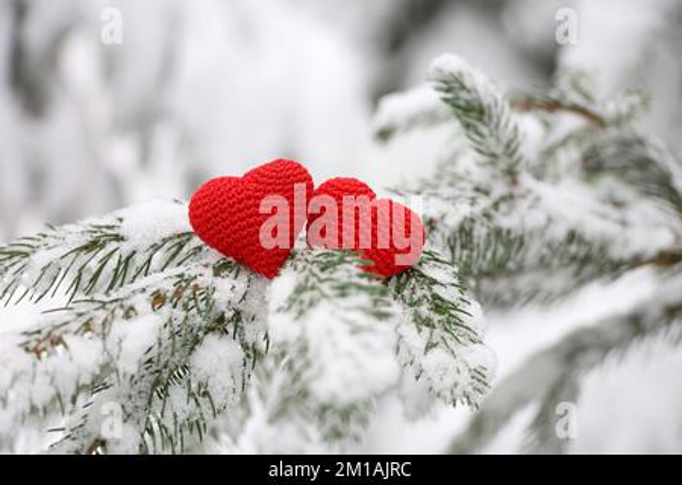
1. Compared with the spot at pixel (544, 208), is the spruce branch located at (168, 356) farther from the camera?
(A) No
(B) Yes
(A) No
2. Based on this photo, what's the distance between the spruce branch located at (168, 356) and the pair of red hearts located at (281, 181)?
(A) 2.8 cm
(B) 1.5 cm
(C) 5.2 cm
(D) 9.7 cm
(D) 9.7 cm
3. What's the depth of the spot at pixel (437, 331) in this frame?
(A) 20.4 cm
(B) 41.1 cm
(B) 41.1 cm
